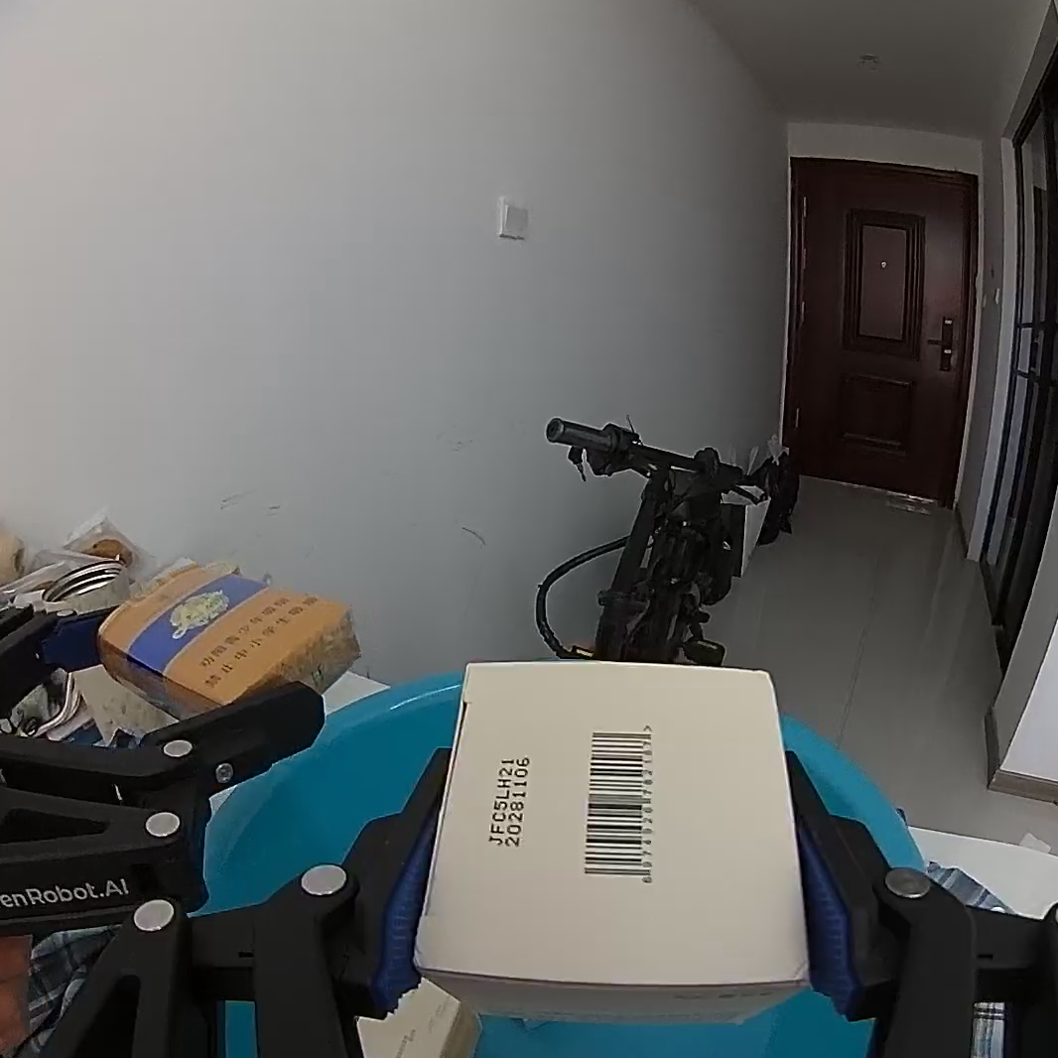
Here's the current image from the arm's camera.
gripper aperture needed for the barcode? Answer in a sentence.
Measured across, the barcode comes to 1.0 centimetres.
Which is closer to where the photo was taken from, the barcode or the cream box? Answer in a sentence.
Weighing the barcode against the cream box for camera distance, the nearer is the barcode.
